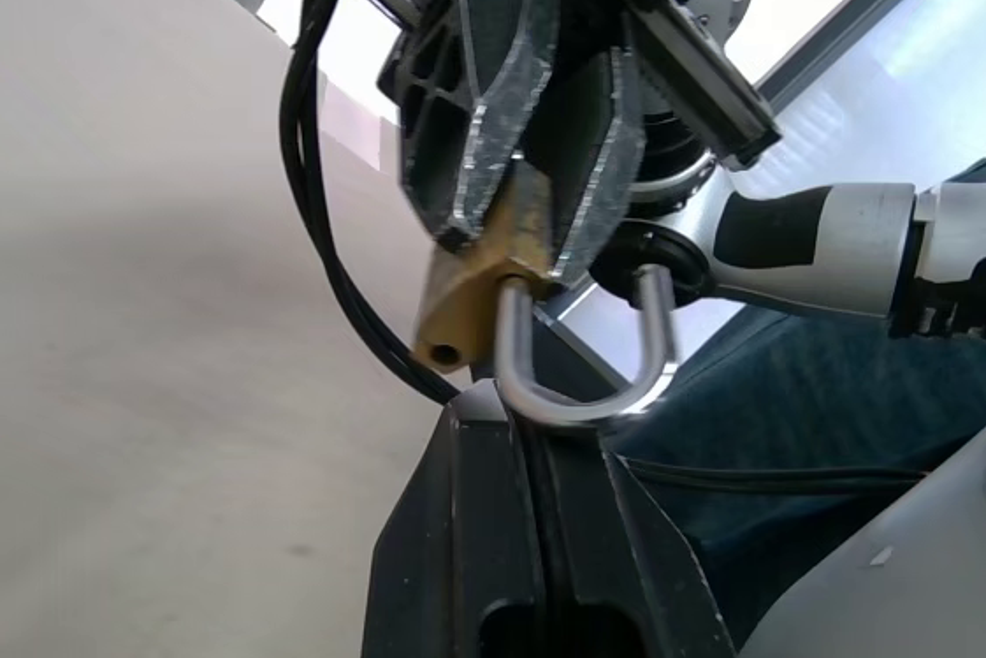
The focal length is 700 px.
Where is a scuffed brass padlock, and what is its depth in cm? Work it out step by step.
Position in the image: (512, 248)
Endpoints: (415, 354), (550, 201)
Span in the image = √((550 − 415)² + (354 − 201)²) = 204 px
Real span ≈ 2.6 cm
Distance from the camera = focal length × real span / span in the image = 700 × 2.6 / 204 = 8.9 cm
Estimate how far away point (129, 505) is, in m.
0.214
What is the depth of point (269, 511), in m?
0.252
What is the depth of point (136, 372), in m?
0.253
